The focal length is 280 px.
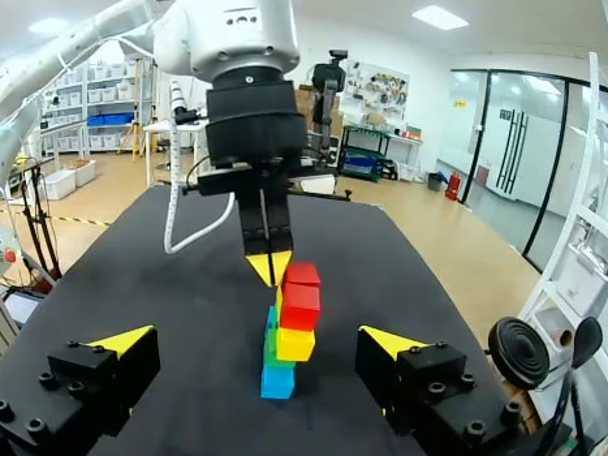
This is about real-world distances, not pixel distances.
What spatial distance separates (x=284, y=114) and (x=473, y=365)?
405 mm

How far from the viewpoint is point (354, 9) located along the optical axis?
3.233 m

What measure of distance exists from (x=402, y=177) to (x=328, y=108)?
8.732 ft

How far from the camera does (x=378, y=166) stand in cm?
427.5

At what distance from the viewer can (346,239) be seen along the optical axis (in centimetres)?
59.6

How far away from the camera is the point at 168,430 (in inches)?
7.13

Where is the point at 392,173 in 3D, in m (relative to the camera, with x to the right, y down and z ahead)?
(1.523, -0.914, 4.475)

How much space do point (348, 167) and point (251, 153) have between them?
13.314ft

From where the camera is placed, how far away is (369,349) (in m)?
0.095

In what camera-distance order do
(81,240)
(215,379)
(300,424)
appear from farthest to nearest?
(81,240) > (215,379) > (300,424)

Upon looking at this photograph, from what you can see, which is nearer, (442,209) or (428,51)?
(442,209)

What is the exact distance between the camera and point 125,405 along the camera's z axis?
2.41 inches

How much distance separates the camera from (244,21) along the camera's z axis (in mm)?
162

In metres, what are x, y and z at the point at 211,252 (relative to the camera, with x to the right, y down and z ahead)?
(-0.162, 0.043, 0.465)

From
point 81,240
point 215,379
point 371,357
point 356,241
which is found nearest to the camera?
point 371,357

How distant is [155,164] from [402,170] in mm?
3958

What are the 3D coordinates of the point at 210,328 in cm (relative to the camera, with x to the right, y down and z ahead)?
(-11.5, 12.7, 31.3)

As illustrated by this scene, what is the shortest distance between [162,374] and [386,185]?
4084 mm

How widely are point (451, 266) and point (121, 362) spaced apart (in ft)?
8.186

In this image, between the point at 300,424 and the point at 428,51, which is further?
the point at 428,51

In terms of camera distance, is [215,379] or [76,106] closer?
[215,379]

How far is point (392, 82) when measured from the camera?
13.266ft

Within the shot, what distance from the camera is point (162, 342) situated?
10.82 inches
